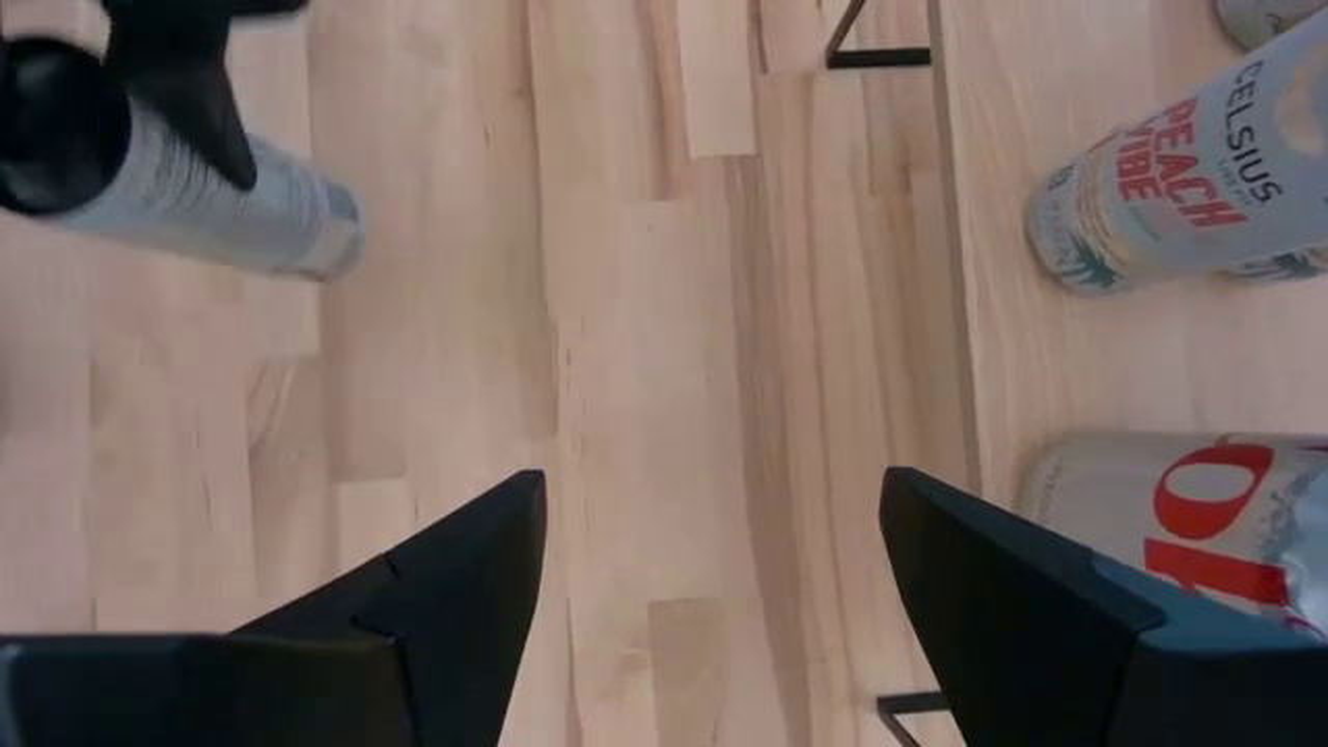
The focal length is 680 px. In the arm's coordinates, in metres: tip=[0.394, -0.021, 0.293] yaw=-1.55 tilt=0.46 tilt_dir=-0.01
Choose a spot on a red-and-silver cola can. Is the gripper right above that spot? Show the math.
Red-and-silver cola can: at (1183, 521)
Going straight down, the gripper lands at: (669, 459)
Error right in the image ≈ 0.135 m
Error up in the image ≈ -0.014 m
Image right, in the arm's axes = (cos(yaw), sin(yaw)) = (cos(-1.55), sin(-1.55)) = (0.021, -1.000)
Image up, in the arm's axes = (-sin(yaw), cos(yaw)) = (1.000, 0.021)
Move = error right × image right + error up × image up = 0.135 × (0.021, -1.000) + (-0.014) × (1.000, 0.021) = (-0.011, -0.135) m
Target = tip + move = (0.394, -0.021) + (-0.011, -0.135) = (0.383, -0.156) m
Distance to move = √((-0.011)² + (-0.135)²) = 0.135 m
Lined up (within 0.02 m)? 0.135 ≥ 0.02, so no
